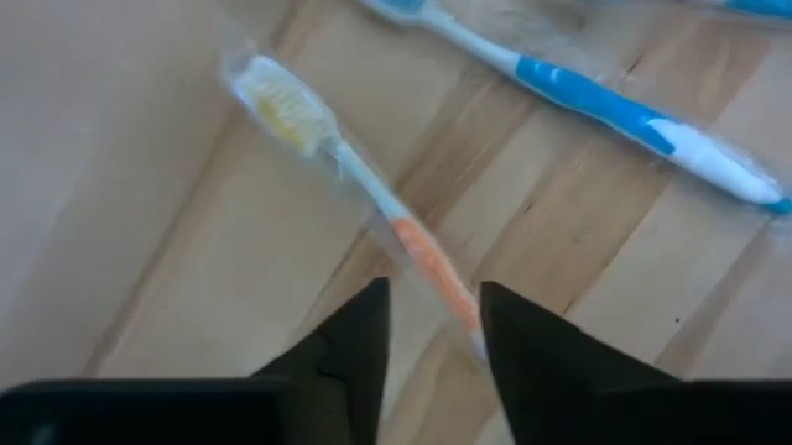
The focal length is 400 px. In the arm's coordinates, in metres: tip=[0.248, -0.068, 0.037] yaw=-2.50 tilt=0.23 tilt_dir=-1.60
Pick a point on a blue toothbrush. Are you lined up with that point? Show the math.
Blue toothbrush: at (670, 136)
Where the gripper would land: (416, 265)
Offset right in the picture: about 0.081 m
Offset up in the picture: about 0.045 m
Picture right, in the arm's axes = (cos(yaw), sin(yaw)) = (cos(-2.50), sin(-2.50)) = (-0.801, -0.598)
Picture up, in the arm's axes = (-sin(yaw), cos(yaw)) = (0.598, -0.801)
Move = offset right * picture right + offset up * picture up = 0.081 * (-0.801, -0.598) + 0.045 * (0.598, -0.801) = (-0.038, -0.084) m
New position = tip + move = (0.248, -0.068) + (-0.038, -0.084) = (0.210, -0.152) m
Length of the move = sqrt((-0.038)^2 + (-0.084)^2) = 0.092 m
Lined up (within 0.02 m)? 0.092 >= 0.02, so no
